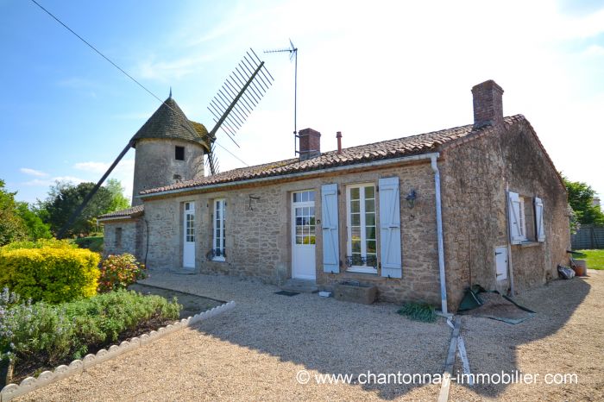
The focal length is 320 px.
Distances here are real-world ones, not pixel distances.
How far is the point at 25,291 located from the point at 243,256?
15.9 ft

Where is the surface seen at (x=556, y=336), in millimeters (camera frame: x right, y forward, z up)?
(3839, 4805, -2046)

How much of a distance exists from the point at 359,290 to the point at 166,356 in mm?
3708

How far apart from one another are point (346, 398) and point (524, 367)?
2.31 meters

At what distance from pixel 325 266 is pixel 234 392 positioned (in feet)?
14.0

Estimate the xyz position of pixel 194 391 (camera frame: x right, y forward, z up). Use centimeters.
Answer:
(-110, 326, -194)

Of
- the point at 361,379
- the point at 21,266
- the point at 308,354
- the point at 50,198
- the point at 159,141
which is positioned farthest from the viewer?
the point at 50,198

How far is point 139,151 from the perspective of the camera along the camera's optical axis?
56.9 ft

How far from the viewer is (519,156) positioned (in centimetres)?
893

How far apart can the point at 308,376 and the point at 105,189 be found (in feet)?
117

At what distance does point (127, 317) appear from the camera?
4621mm

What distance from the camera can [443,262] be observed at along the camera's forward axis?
5.73 metres

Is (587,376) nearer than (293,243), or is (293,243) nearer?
(587,376)

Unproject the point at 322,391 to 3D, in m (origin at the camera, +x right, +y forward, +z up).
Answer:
(0.20, 3.21, -1.91)

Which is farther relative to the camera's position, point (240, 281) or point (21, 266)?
point (240, 281)

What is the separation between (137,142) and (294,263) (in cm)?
1368

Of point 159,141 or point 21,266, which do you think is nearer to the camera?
point 21,266

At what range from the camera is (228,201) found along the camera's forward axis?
9.67 meters

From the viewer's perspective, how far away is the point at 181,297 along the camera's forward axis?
7184 mm

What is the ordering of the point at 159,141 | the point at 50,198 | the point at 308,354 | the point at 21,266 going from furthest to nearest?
the point at 50,198 → the point at 159,141 → the point at 21,266 → the point at 308,354

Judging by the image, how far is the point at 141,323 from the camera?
498 cm

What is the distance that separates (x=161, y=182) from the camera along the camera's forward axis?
55.9ft

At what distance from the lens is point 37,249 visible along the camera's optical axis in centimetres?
597
